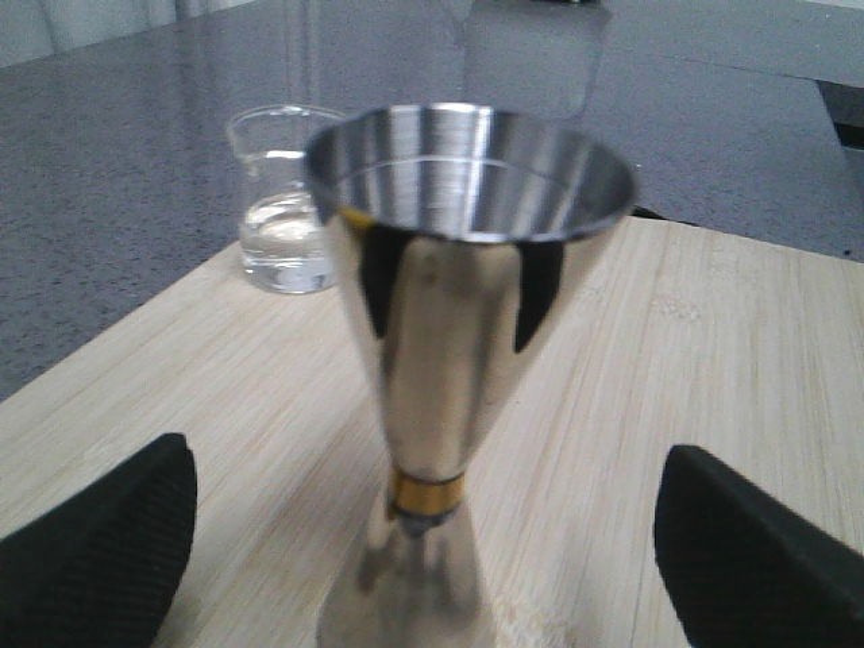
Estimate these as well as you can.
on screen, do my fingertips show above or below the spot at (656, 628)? above
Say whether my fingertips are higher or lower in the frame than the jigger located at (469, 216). lower
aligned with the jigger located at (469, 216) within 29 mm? no
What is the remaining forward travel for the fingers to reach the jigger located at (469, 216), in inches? 0.8 in
